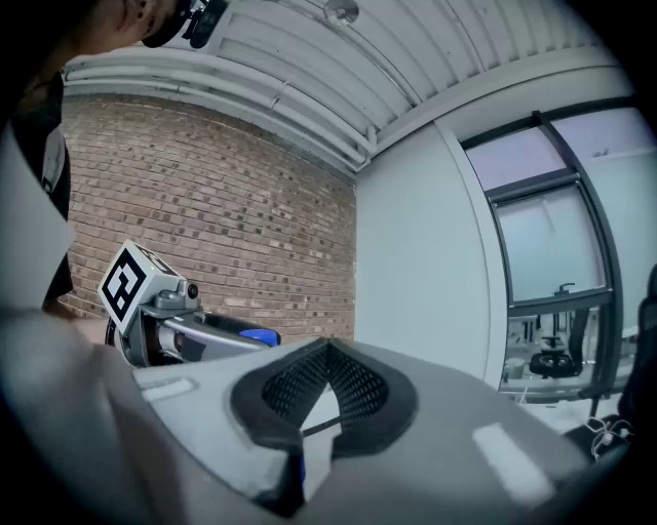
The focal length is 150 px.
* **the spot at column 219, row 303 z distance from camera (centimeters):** 75.6
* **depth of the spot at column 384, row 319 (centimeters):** 112.5
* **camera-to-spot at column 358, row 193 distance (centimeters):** 163.9
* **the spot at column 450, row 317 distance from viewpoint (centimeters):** 75.8
